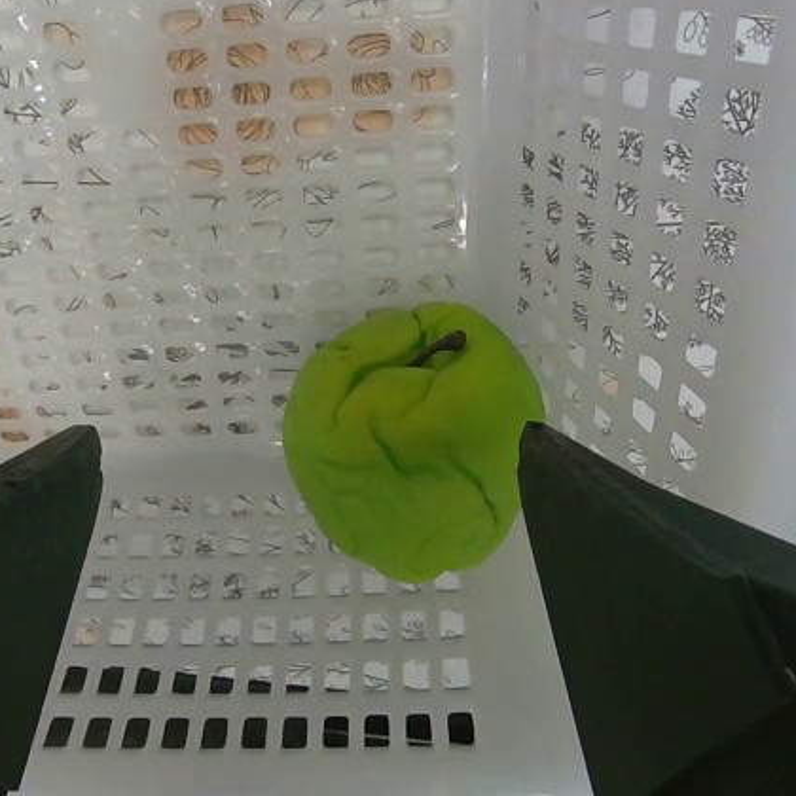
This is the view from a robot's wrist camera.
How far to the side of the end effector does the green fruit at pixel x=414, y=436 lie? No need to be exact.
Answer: right by 1 in
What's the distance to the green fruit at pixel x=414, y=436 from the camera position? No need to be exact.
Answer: roughly 7 in
